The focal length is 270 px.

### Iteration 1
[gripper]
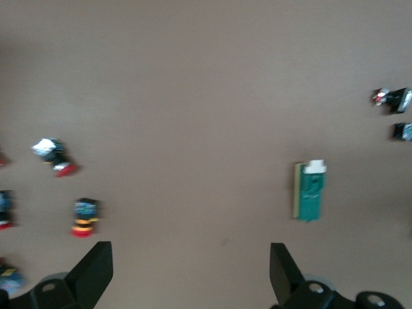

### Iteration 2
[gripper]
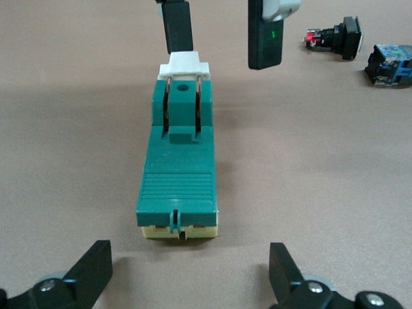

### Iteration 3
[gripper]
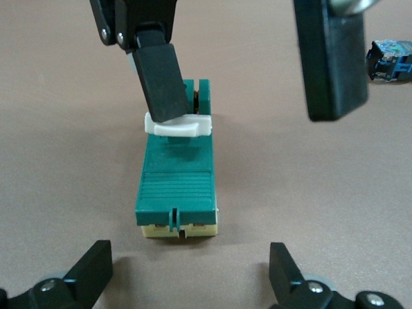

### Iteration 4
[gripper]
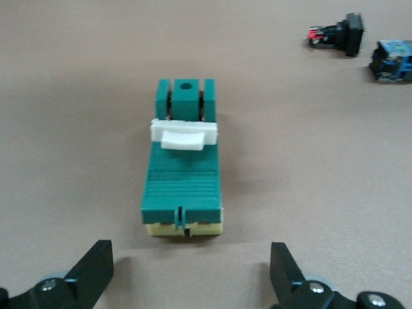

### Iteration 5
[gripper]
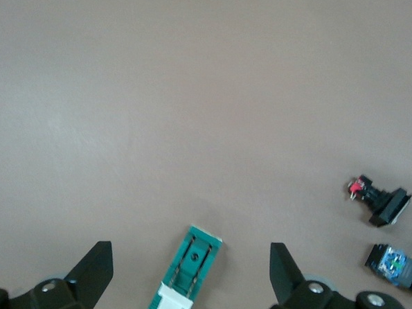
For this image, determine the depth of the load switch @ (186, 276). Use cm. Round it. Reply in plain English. 30 cm, roughly.
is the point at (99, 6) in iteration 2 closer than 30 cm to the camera No.
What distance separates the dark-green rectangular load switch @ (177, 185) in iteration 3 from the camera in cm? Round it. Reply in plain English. It's roughly 15 cm from the lens.
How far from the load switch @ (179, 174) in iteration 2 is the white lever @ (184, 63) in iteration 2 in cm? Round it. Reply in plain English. I get 10 cm.
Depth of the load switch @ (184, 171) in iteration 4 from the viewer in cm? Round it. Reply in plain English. About 16 cm.
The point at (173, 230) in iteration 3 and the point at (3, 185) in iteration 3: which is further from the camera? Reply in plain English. Looks like the point at (3, 185) in iteration 3.
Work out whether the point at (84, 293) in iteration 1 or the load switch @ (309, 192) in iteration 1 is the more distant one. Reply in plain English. The load switch @ (309, 192) in iteration 1 is further away.
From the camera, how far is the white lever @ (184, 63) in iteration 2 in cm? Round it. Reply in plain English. The depth is 21 cm.
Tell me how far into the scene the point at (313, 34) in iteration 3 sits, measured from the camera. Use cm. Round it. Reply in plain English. The camera is 9 cm from the point at (313, 34) in iteration 3.
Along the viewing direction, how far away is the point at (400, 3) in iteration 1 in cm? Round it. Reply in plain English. The point at (400, 3) in iteration 1 sits about 56 cm away.
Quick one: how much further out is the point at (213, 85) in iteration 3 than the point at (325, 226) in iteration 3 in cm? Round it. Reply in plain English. Looks like 11 cm.
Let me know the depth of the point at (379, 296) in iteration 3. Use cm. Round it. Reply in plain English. The depth is 10 cm.
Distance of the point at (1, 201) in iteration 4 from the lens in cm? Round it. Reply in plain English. Estimated at 18 cm.
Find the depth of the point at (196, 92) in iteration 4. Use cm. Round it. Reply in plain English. It's roughly 19 cm from the lens.
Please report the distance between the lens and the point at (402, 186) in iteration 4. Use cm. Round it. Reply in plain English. 19 cm from the camera.
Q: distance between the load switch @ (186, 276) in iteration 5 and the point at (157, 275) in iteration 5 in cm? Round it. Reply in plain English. About 6 cm, straight-line.
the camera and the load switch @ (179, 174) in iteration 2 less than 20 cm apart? Yes.
